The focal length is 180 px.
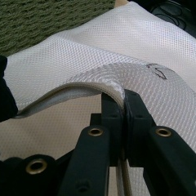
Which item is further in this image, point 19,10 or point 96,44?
point 96,44

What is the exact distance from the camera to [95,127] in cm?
7.7

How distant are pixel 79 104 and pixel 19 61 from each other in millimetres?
116

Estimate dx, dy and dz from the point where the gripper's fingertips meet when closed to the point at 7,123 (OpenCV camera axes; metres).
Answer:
(-0.128, 0.027, 0.119)

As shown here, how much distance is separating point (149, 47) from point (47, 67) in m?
0.187

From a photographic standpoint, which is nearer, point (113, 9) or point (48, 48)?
point (48, 48)

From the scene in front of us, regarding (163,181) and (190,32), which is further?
(190,32)

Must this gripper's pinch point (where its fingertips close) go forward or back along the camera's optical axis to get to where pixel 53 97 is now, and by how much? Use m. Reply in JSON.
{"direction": "forward", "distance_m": 0.040}

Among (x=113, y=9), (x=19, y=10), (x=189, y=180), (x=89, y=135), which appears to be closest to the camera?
(x=189, y=180)

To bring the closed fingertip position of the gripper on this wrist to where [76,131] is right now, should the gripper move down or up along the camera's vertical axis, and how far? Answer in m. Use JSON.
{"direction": "down", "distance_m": 0.038}

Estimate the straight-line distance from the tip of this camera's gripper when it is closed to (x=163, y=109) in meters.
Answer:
0.081

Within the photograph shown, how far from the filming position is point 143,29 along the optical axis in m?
0.346

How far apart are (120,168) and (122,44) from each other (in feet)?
0.904

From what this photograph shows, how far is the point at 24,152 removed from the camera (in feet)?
0.702

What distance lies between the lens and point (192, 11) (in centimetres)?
147.8

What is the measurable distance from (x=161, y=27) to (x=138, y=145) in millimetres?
330

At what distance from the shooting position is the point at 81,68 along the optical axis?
0.282m

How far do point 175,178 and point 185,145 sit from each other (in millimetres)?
17

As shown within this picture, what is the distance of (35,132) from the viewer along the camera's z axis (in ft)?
0.747

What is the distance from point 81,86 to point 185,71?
239 millimetres

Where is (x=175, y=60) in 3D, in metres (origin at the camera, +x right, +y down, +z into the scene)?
(0.138, -0.067, 0.313)

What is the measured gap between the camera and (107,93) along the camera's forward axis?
110mm

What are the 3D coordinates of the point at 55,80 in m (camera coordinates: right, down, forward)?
(-0.062, -0.026, 0.267)

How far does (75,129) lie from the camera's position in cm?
23.5

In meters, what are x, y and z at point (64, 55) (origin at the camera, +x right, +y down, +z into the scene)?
(-0.054, -0.070, 0.292)

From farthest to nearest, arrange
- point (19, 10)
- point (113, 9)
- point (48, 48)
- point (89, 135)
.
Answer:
point (113, 9)
point (48, 48)
point (19, 10)
point (89, 135)

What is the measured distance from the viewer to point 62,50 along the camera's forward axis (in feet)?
0.970
